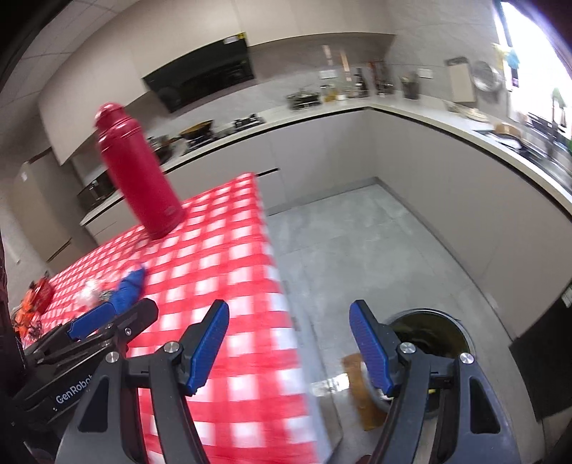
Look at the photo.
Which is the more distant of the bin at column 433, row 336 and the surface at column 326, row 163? the surface at column 326, row 163
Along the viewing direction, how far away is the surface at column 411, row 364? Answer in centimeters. 6 cm
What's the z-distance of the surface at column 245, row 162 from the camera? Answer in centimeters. 164 cm
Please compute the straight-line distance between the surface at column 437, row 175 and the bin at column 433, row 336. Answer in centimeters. 107 cm
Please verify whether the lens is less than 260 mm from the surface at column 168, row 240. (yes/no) no
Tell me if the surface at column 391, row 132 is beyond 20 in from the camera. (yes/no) yes
